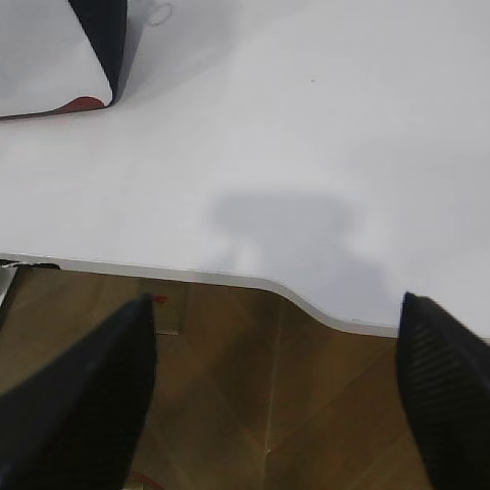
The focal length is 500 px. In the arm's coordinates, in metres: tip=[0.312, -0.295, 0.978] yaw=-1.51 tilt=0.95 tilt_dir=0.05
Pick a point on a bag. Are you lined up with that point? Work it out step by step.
Bag: pixel (28, 56)
Where the gripper would land if it went straight down: (266, 438)
Error right in the picture ≈ -0.172 m
Error up in the picture ≈ 0.253 m
Picture right, in the arm's axes = (cos(yaw), sin(yaw)) = (cos(-1.51), sin(-1.51)) = (0.061, -0.998)
Picture up, in the arm's axes = (-sin(yaw), cos(yaw)) = (0.998, 0.061)
Move = error right × picture right + error up × picture up = -0.172 × (0.061, -0.998) + 0.253 × (0.998, 0.061) = (0.242, 0.187) m
Goal = tip + move = (0.312, -0.295) + (0.242, 0.187) = (0.554, -0.108) m
Distance to move = √(0.242² + 0.187²) = 0.306 m
Lined up (within 0.02 m)? 0.306 ≥ 0.02, so no
